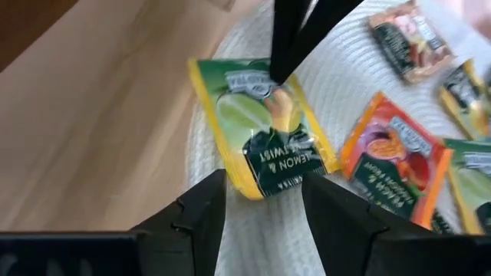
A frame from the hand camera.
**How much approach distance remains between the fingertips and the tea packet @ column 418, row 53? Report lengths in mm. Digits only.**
116

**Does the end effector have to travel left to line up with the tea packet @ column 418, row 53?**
No

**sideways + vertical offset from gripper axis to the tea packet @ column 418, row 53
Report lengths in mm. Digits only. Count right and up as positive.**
(129, 53)

